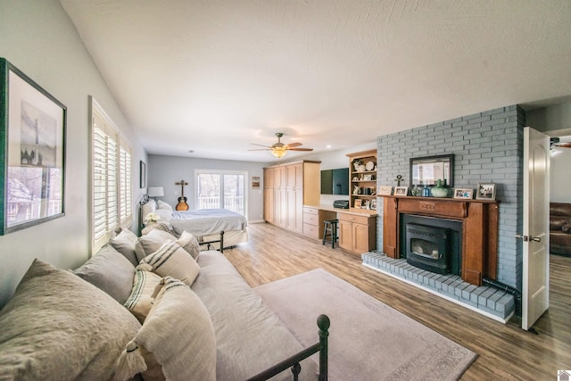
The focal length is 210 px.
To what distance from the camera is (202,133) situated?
12.5 ft

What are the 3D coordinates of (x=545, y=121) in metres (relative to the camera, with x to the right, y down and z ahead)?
(3.13, -0.83, 2.51)

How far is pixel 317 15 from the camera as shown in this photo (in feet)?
3.93

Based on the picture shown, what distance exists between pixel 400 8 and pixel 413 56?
1.71 ft

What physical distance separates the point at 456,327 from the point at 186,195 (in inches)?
279

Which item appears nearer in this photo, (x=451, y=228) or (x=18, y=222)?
(x=18, y=222)

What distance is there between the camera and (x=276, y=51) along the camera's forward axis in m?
1.52

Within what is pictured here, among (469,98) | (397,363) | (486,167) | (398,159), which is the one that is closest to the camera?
(397,363)

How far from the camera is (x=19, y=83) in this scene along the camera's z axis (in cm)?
81

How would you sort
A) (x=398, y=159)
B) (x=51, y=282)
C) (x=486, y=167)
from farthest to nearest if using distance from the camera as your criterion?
(x=398, y=159)
(x=486, y=167)
(x=51, y=282)

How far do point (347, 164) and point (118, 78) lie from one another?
4.69 m

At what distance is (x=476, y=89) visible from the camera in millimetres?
2072

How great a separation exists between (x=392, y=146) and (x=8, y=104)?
425 cm

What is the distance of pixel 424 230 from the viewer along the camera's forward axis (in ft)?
10.6

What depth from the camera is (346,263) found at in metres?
3.85

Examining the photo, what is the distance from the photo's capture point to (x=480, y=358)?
1.79m

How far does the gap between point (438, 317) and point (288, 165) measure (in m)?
4.96

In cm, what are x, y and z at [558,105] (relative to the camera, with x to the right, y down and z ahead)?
(317, -99, 243)

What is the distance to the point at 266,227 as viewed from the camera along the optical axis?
7117mm

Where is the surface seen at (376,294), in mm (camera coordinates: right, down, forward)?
(1225, 1386, 2795)

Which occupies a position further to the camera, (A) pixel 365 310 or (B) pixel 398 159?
(B) pixel 398 159

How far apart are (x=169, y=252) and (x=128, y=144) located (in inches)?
86.1

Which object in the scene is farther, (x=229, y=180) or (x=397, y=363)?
(x=229, y=180)
